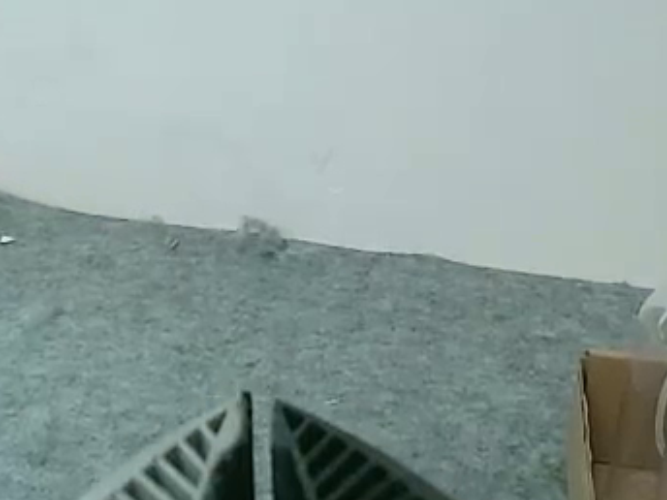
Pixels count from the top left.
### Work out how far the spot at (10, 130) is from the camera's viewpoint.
About 55.7 centimeters.

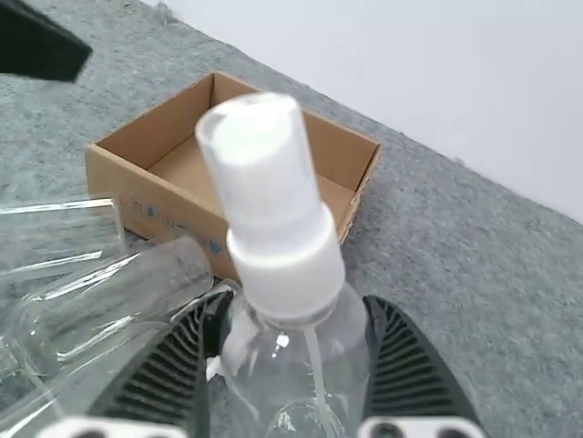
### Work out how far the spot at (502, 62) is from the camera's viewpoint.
About 39.8 centimeters.

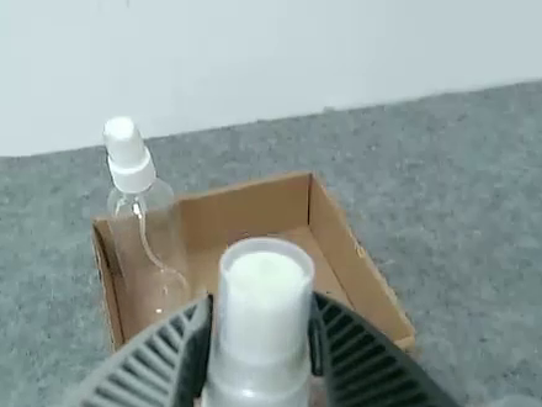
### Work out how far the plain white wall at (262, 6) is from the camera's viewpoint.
About 47.4 centimeters.

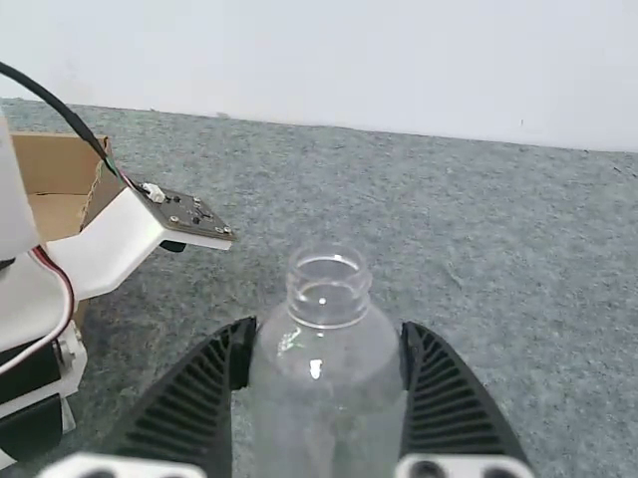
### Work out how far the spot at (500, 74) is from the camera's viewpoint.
About 47.6 centimeters.

